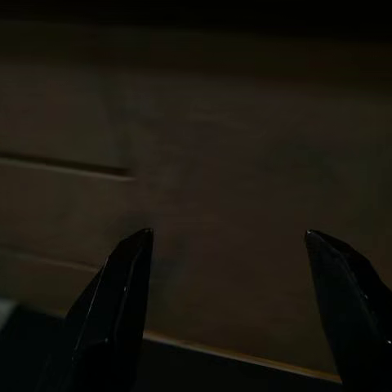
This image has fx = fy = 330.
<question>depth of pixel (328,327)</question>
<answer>about 9.2 cm</answer>
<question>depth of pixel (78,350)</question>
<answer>about 6.4 cm</answer>
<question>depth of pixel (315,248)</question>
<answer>about 10.3 cm</answer>
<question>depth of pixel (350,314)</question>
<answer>about 8.0 cm</answer>
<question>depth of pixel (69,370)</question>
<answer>about 6.2 cm</answer>
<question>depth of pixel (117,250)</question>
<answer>about 9.2 cm</answer>
